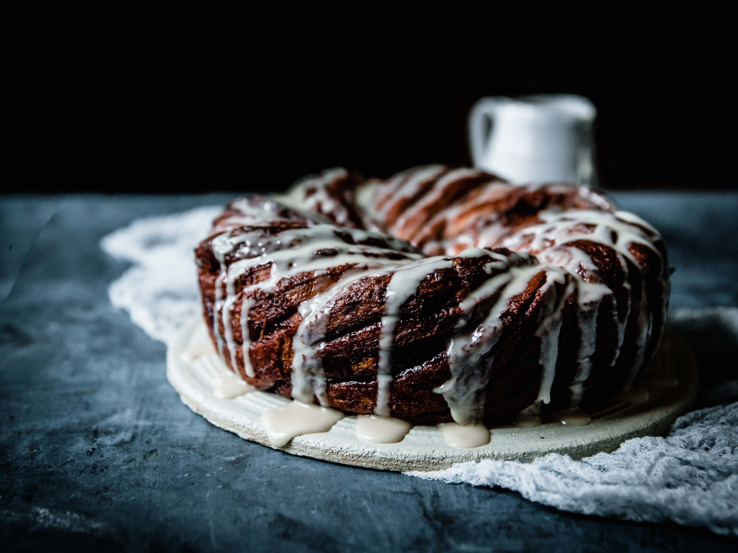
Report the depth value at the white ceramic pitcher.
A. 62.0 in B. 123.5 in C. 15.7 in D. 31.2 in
D
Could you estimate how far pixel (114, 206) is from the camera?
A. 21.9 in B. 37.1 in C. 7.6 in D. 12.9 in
B
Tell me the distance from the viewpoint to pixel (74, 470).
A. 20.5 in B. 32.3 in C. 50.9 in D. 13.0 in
A
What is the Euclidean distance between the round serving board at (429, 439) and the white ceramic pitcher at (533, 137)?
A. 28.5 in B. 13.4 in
B
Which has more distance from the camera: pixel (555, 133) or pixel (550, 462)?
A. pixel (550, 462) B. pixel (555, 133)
B
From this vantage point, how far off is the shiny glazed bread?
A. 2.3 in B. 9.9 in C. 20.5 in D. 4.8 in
C
